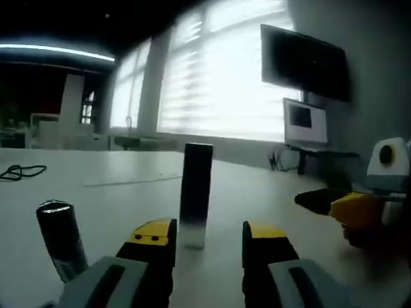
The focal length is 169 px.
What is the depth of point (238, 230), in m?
0.232
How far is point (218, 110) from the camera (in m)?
1.564
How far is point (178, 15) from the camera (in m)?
2.069
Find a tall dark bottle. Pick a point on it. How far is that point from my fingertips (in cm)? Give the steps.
Where the fingertips would meet: pixel (198, 213), depth ≈ 12.4 cm
Tall dark bottle: pixel (196, 195), depth ≈ 17.0 cm
Forward = object depth − fingertip depth = 17.0 − 12.4 = 4.6 cm
Right of the fingertips ≈ -0.2 cm
Down from the fingertips ≈ -0.3 cm
Straight-line distance = √(forward² + right² + down²) = √(4.6² + (-0.2)² + (-0.3)²) = 4.6 cm
